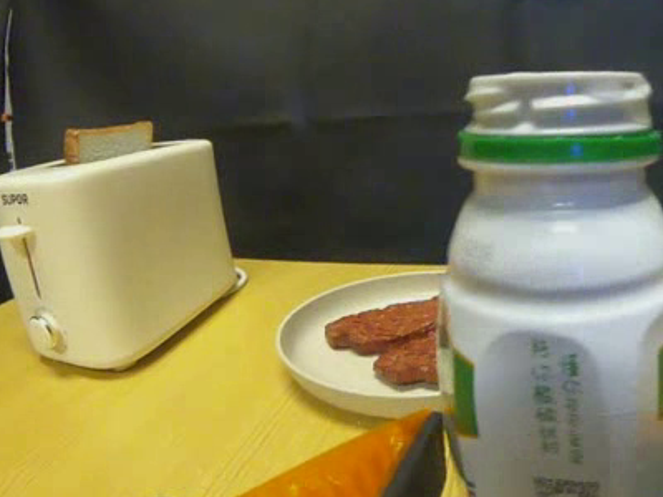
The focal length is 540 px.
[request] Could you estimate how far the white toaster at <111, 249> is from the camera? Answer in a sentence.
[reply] From where the picture was taken, the white toaster at <111, 249> is about 348 mm away.
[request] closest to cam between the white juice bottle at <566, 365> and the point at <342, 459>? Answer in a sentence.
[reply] For the white juice bottle at <566, 365> versus the point at <342, 459>, closer to the camera is the white juice bottle at <566, 365>.
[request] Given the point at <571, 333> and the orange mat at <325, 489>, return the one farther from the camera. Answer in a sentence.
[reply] Measured from the camera, the farther of the point at <571, 333> and the orange mat at <325, 489> is the orange mat at <325, 489>.
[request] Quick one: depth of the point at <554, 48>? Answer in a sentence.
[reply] The point at <554, 48> has a depth from the camera of 556 mm.
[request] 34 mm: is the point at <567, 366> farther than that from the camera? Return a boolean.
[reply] True
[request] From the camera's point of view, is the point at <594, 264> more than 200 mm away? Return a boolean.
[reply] False
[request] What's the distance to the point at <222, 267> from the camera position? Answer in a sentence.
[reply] The point at <222, 267> lies at roughly 469 mm from the camera.
